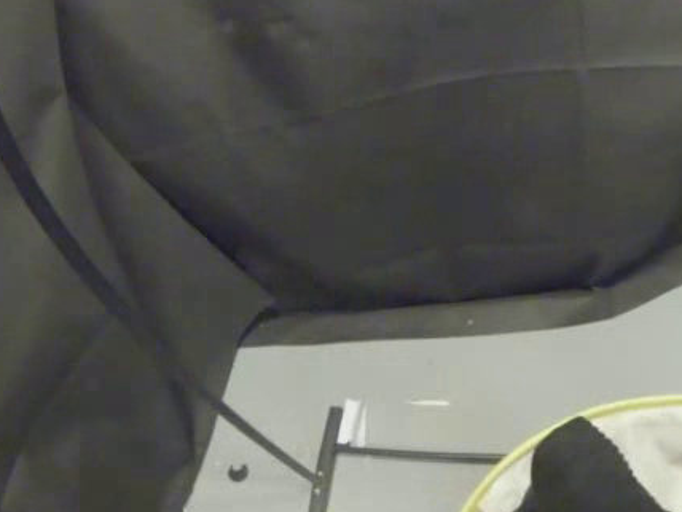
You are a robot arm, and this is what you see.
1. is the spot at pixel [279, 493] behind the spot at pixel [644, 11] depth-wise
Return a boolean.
true
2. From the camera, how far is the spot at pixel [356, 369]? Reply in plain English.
Approximately 90.6 cm.
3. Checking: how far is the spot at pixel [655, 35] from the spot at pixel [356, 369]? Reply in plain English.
Roughly 77.6 cm.
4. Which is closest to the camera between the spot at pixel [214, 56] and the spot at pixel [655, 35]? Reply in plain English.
I'd say the spot at pixel [655, 35].
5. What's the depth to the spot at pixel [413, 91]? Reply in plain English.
About 65.9 cm.
